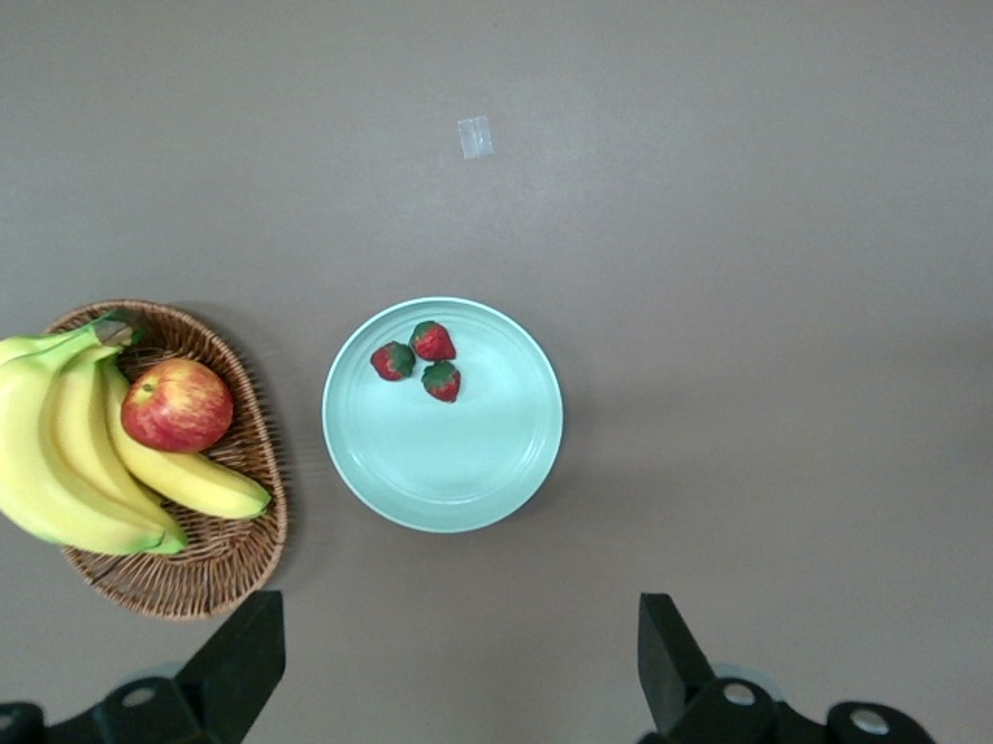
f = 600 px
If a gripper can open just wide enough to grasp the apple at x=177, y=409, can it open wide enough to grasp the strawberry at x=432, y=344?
yes
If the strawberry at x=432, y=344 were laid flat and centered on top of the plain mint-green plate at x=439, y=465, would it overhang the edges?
no
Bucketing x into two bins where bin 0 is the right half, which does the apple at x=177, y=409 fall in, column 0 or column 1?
column 1
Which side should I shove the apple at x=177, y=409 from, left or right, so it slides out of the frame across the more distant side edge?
left
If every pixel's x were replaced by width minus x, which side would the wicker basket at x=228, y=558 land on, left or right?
right
